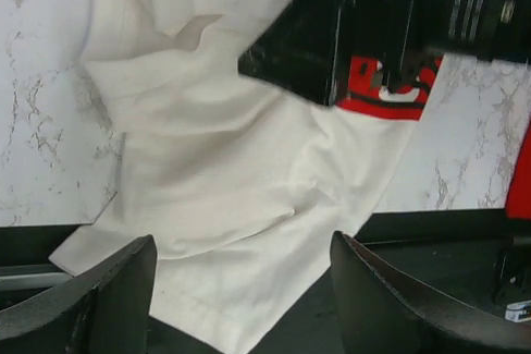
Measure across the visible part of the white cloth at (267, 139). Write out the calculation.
Physical size ≈ 26.8 cm
Edges: (86, 46), (379, 197)
Apparent size = √((379 - 86)² + (197 - 46)²) = 330 px
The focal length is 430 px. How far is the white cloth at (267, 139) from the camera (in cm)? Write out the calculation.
Distance = focal length × physical size / apparent size = 430 × 26.8 / 330 = 34.9 cm
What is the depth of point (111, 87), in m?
0.281
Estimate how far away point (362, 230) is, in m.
0.405
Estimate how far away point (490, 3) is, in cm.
19.5
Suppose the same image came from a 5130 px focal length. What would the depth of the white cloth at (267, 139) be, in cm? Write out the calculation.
Distance = focal length × physical size / apparent size = 5130 × 26.8 / 330 = 416.6 cm
